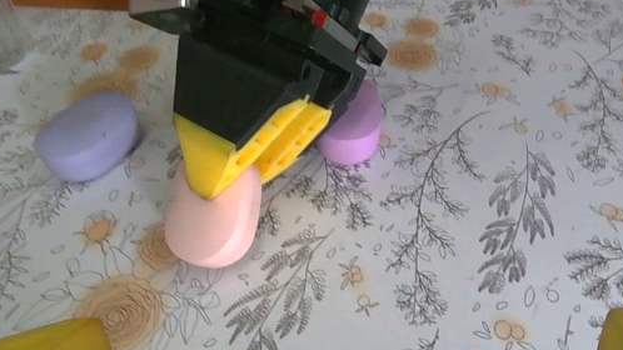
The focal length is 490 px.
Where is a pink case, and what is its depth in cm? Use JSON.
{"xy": [213, 218], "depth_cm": 22.4}
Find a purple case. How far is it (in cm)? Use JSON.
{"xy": [353, 125], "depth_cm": 27.5}
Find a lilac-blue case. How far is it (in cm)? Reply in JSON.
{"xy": [90, 136], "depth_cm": 26.7}
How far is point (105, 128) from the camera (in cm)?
27.2
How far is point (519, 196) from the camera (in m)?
0.27
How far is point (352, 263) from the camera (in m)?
0.24
